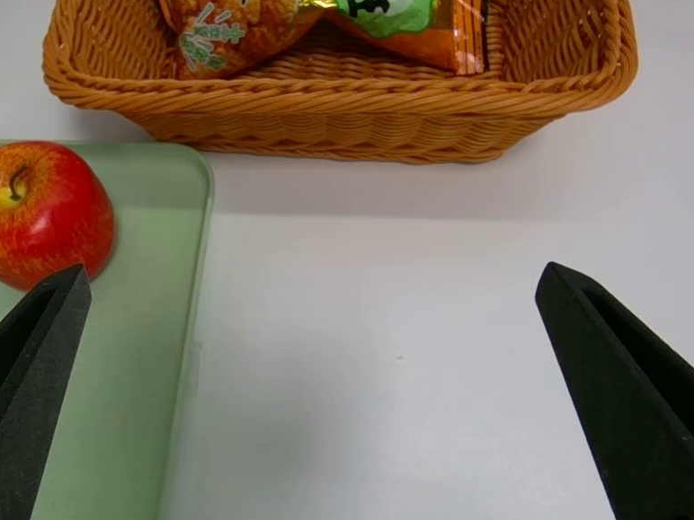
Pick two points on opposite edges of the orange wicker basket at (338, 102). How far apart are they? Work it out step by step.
Physical size ≈ 28.5 cm
Edges: (44, 71), (636, 71)
Size in the image = 636 - 44 = 592 px
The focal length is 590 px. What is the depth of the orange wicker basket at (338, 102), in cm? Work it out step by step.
Depth = focal length × physical size / size in the image = 590 × 28.5 / 592 = 28.4 cm
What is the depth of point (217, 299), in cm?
33.1
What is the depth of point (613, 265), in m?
0.320
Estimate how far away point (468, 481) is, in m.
0.280
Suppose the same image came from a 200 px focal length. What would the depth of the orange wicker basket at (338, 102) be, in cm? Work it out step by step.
Depth = focal length × physical size / size in the image = 200 × 28.5 / 592 = 9.6 cm
